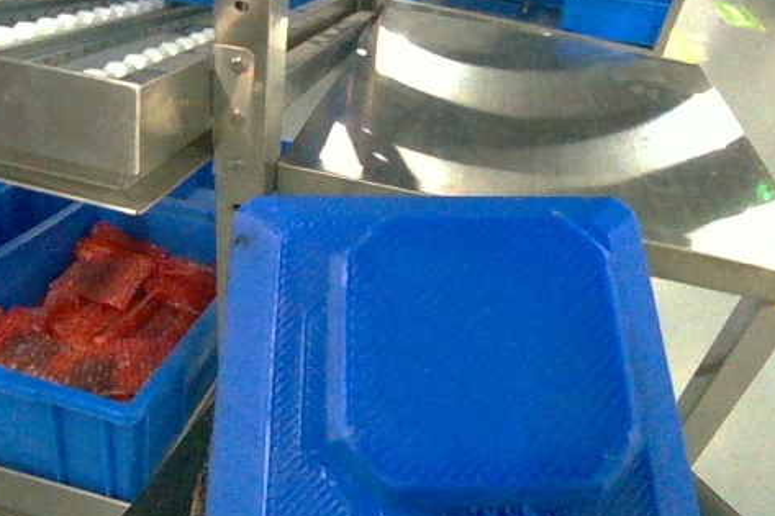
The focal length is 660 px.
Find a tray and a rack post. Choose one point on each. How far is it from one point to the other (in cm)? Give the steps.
Tray: at (453, 402), depth ≈ 6.1 cm
Rack post: at (251, 10), depth ≈ 54.0 cm
Difference across the image ≈ 23.5 cm
Depth difference = 54.0 - 6.1 = 47.9 cm
Straight-line distance = sqrt(difference across the image^2 + depth difference^2) = sqrt(23.5^2 + 47.9^2) = 53.4 cm
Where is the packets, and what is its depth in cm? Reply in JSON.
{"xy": [90, 321], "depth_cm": 97.4}
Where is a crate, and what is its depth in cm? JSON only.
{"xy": [17, 411], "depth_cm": 75.9}
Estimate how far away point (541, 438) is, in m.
0.060
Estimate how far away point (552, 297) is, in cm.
6.5
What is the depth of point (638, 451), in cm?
6.1
